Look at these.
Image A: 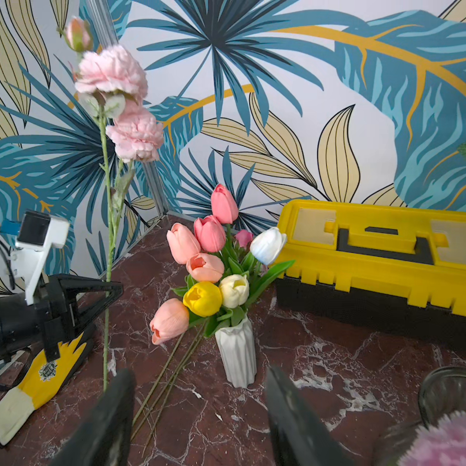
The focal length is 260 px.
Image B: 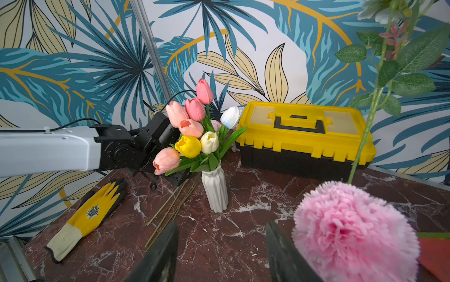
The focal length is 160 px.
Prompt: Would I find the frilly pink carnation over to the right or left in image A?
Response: left

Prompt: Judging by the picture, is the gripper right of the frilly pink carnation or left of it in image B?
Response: left

